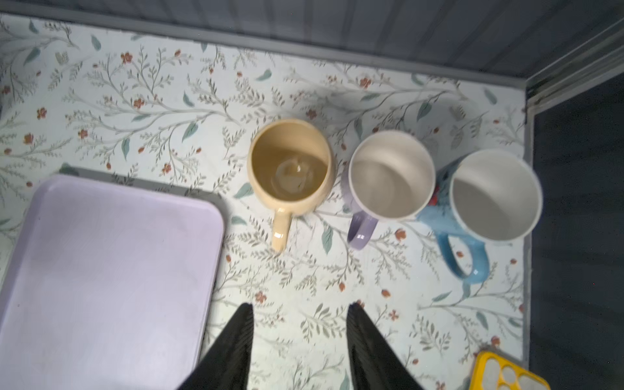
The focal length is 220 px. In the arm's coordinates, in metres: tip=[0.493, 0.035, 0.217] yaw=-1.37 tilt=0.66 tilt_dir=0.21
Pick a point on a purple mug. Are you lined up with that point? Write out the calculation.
Purple mug: at (388, 175)
Where the gripper would land if it went straight down: (299, 262)
Offset right in the picture ≈ 0.124 m
Offset up in the picture ≈ 0.109 m
Picture right, in the arm's axes = (cos(yaw), sin(yaw)) = (cos(-1.37), sin(-1.37)) = (0.199, -0.980)
Picture up, in the arm's axes = (-sin(yaw), cos(yaw)) = (0.980, 0.199)
Move = offset right * picture right + offset up * picture up = 0.124 * (0.199, -0.980) + 0.109 * (0.980, 0.199) = (0.131, -0.100) m
New position = tip + move = (0.493, 0.035) + (0.131, -0.100) = (0.624, -0.065) m
Distance to move = sqrt(0.131^2 + (-0.100)^2) = 0.165 m
Lined up (within 0.02 m)? 0.165 >= 0.02, so no
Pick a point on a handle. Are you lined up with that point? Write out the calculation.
Handle: at (362, 222)
Where the gripper would land if it went straight down: (299, 262)
Offset right in the picture ≈ 0.065 m
Offset up in the picture ≈ 0.045 m
Picture right, in the arm's axes = (cos(yaw), sin(yaw)) = (cos(-1.37), sin(-1.37)) = (0.199, -0.980)
Picture up, in the arm's axes = (-sin(yaw), cos(yaw)) = (0.980, 0.199)
Move = offset right * picture right + offset up * picture up = 0.065 * (0.199, -0.980) + 0.045 * (0.980, 0.199) = (0.057, -0.055) m
New position = tip + move = (0.493, 0.035) + (0.057, -0.055) = (0.550, -0.020) m
Distance to move = sqrt(0.057^2 + (-0.055)^2) = 0.079 m
Lined up (within 0.02 m)? 0.079 >= 0.02, so no
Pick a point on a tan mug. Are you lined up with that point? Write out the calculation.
Tan mug: at (291, 171)
Where the gripper would land if it went straight down: (299, 262)
Offset right in the picture ≈ -0.011 m
Offset up in the picture ≈ 0.115 m
Picture right, in the arm's axes = (cos(yaw), sin(yaw)) = (cos(-1.37), sin(-1.37)) = (0.199, -0.980)
Picture up, in the arm's axes = (-sin(yaw), cos(yaw)) = (0.980, 0.199)
Move = offset right * picture right + offset up * picture up = -0.011 * (0.199, -0.980) + 0.115 * (0.980, 0.199) = (0.111, 0.034) m
New position = tip + move = (0.493, 0.035) + (0.111, 0.034) = (0.604, 0.069) m
Distance to move = sqrt(0.111^2 + 0.034^2) = 0.116 m
Lined up (within 0.02 m)? 0.116 >= 0.02, so no
